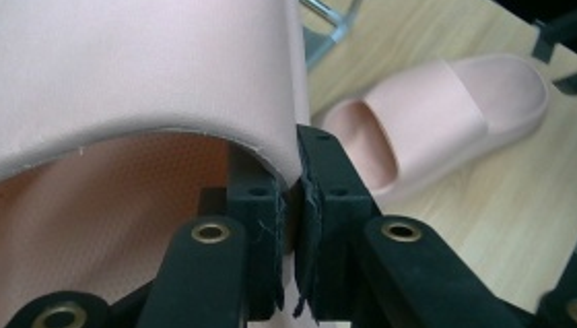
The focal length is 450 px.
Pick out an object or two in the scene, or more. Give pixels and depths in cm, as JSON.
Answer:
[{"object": "held slipper", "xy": [110, 42], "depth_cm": 9.1}]

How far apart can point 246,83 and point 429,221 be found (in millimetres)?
341

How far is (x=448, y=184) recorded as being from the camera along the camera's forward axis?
0.424 meters

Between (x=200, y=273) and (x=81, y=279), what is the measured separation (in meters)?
0.108

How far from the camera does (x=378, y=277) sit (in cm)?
7.2

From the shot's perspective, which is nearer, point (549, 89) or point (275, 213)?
point (275, 213)

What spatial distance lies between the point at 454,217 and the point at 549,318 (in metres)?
0.366

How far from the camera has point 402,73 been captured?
15.59 inches

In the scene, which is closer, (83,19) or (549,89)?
(83,19)

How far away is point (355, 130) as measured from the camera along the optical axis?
41.0 cm

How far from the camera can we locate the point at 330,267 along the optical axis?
88mm

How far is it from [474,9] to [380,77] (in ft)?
0.519

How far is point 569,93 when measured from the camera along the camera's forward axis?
1.217 ft

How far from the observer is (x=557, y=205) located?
0.437 m

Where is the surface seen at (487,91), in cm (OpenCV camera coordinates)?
(18.4, -6.7, 43.5)

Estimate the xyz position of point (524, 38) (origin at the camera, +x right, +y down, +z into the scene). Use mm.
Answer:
(258, -138, 519)

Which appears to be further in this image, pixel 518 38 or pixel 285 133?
pixel 518 38

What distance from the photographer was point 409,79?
38.5 cm
